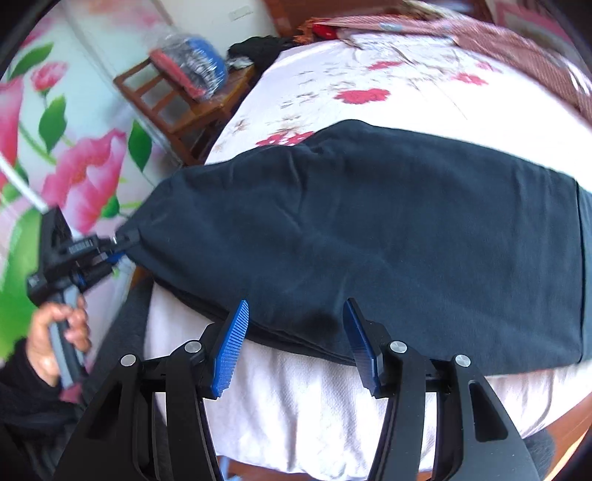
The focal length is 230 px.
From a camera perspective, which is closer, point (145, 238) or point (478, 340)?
point (478, 340)

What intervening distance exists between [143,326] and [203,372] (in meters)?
0.232

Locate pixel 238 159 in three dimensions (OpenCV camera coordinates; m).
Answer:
(-0.071, -0.109, 0.259)

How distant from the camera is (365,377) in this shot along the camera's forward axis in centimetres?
7.5

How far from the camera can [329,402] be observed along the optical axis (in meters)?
0.140

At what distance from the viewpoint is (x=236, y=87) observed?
2.743ft

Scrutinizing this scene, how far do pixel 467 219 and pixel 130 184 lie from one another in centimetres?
134.5

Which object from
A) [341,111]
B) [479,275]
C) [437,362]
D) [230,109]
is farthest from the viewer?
[230,109]

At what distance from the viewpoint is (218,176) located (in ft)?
0.846

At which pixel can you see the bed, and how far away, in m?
(296, 400), 0.148 m

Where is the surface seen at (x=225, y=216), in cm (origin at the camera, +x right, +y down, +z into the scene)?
(-7.3, -3.3, 22.6)

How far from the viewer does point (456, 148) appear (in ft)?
0.607

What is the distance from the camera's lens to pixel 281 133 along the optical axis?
1.120 feet

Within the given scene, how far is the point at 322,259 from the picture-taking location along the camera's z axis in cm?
17.2

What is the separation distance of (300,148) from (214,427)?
298 millimetres

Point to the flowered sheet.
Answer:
(370,93)

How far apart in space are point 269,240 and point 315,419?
6.00 inches

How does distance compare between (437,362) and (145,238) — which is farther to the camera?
(145,238)

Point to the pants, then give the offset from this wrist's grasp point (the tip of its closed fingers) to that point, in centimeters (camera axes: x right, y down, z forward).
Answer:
[370, 241], offset (5.6, -4.2, 4.2)

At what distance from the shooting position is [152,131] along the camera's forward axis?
1.057 metres
